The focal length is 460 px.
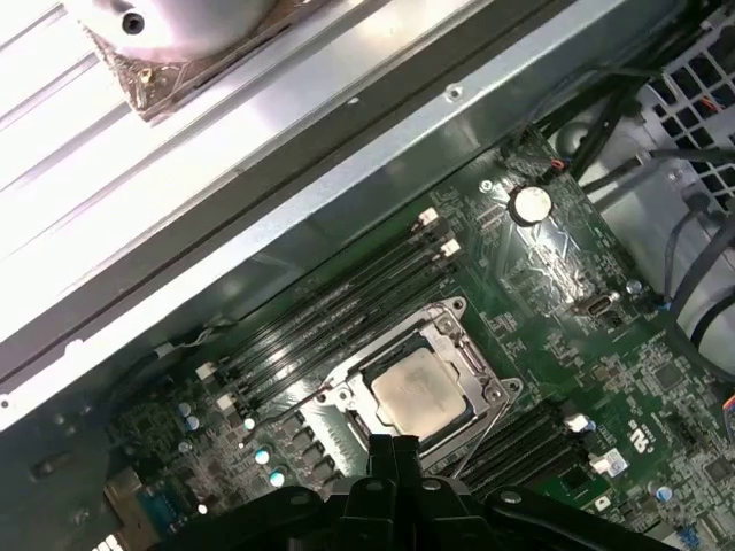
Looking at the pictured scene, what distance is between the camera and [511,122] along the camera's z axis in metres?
0.235

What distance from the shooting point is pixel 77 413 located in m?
0.206

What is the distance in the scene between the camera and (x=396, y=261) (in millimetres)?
258

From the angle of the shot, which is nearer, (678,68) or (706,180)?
(678,68)

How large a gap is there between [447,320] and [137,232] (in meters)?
0.203

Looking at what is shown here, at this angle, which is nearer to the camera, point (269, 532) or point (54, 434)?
point (269, 532)

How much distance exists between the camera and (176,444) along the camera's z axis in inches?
10.33

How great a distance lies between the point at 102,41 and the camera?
28.4 centimetres

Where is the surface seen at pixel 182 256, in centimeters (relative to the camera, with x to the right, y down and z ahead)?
(-4.6, -0.6, 11.4)

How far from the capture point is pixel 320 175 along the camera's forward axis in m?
0.114

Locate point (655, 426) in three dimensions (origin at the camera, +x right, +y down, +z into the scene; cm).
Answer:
(16.3, 8.2, 25.3)

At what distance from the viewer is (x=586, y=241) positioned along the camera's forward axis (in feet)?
0.847

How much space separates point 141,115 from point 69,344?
21.9 cm

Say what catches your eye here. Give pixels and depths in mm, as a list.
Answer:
- cpu (416, 396): 250 mm

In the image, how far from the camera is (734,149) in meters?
0.232

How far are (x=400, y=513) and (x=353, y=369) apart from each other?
147mm

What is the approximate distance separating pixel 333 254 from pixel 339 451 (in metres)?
0.112

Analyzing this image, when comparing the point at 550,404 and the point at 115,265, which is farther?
the point at 550,404
